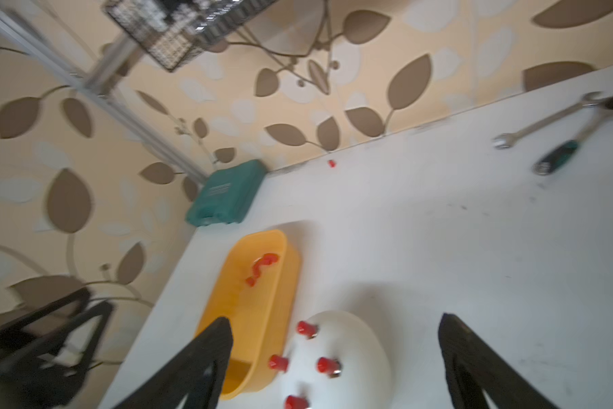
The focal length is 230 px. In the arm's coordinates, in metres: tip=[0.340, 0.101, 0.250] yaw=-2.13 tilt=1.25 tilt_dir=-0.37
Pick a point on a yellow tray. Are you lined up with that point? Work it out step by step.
Yellow tray: pixel (256, 307)
Going straight down, the gripper lands at: (440, 390)
Error right in the picture ≈ -0.310 m
Error up in the picture ≈ 0.132 m
Picture right, in the arm's axes = (cos(yaw), sin(yaw)) = (cos(-2.13), sin(-2.13)) = (-0.531, -0.848)
Picture up, in the arm's axes = (-sin(yaw), cos(yaw)) = (0.848, -0.531)
Move = error right × picture right + error up × picture up = -0.310 × (-0.531, -0.848) + 0.132 × (0.848, -0.531) = (0.277, 0.193) m
Target = tip + move = (0.340, 0.101) + (0.277, 0.193) = (0.617, 0.294) m
Distance to move = √(0.277² + 0.193²) = 0.338 m
Lined up (within 0.02 m)? 0.338 ≥ 0.02, so no
